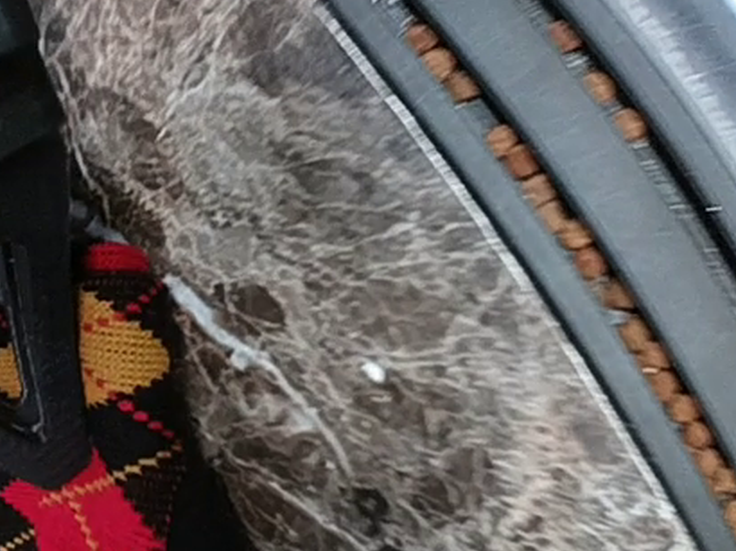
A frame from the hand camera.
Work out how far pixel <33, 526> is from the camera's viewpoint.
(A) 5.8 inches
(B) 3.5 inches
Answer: (A) 5.8 inches
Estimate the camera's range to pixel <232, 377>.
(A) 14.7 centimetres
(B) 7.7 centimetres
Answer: (A) 14.7 centimetres
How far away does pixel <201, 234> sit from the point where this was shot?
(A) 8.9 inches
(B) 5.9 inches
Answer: (B) 5.9 inches
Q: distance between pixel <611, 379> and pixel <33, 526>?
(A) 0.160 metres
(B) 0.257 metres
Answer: (A) 0.160 metres
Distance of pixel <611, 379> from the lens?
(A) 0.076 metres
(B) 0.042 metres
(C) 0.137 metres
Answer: (C) 0.137 metres
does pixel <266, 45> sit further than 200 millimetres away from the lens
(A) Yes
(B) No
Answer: (B) No
